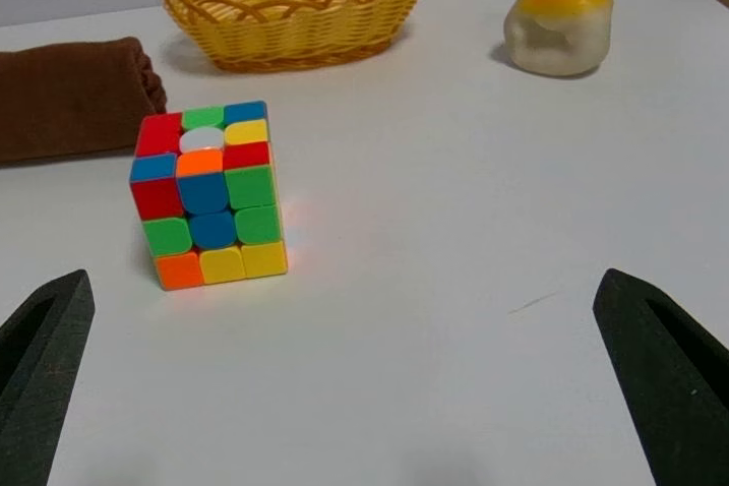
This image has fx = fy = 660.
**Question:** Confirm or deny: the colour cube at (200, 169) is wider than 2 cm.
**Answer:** yes

